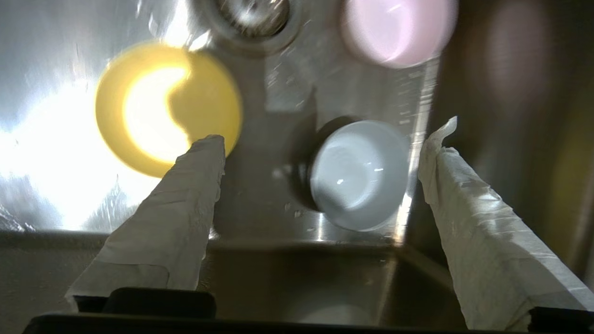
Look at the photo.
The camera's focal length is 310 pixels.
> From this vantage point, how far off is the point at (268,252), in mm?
337 millimetres
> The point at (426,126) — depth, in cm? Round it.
37 centimetres
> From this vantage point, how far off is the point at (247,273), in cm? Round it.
30 centimetres
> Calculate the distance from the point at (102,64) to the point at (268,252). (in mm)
241 millimetres
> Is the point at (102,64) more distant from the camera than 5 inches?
Yep
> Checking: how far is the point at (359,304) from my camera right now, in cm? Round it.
29 centimetres
